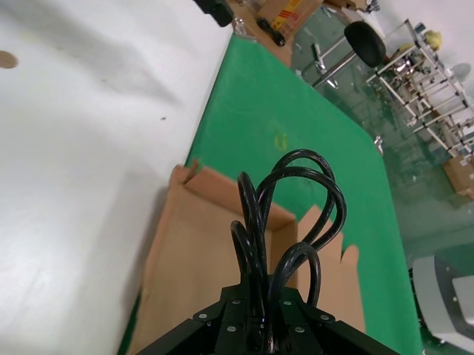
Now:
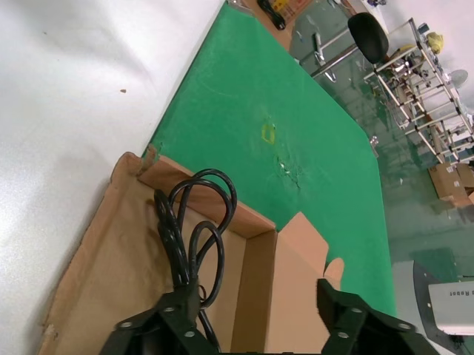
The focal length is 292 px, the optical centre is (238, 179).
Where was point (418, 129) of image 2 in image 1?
[427, 126]
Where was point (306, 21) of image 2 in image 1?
[304, 33]
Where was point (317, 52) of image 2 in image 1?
[317, 62]
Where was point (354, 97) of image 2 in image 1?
[358, 101]
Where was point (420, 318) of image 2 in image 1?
[447, 312]
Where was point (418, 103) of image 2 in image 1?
[423, 100]
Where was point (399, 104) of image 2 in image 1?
[404, 103]
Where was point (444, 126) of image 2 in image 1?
[452, 120]
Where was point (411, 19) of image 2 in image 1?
[407, 20]
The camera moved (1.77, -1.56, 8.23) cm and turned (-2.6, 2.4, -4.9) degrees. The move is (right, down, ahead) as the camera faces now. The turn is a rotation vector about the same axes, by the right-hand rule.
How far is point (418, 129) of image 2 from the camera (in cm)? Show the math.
Same point in image 1: (427, 126)
Lens distortion: small
With the camera's turn undone = (427, 126) rotated by (2.6, -2.4, 4.9) degrees = (416, 129)
Shift in x = 416 − 418 = -2 px, too small to triangulate
Depth ≈ 444.9 cm
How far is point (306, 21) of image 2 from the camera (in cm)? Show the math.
Same point in image 1: (304, 33)
Lens distortion: small
With the camera's turn undone = (304, 33) rotated by (2.6, -2.4, 4.9) degrees = (306, 23)
Shift in y = 23 − 21 = 2 px, too small to triangulate
Depth ≈ 326.4 cm
